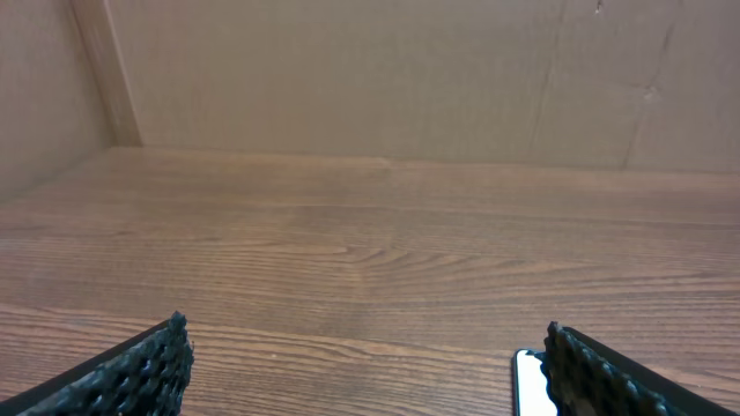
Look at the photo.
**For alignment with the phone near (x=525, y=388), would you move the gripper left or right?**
right

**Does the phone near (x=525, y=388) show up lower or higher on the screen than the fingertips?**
lower

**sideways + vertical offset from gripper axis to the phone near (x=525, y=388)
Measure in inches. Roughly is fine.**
4in right, then 6in down

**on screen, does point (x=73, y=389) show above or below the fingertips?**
below

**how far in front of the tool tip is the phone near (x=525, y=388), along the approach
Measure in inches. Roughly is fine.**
4in

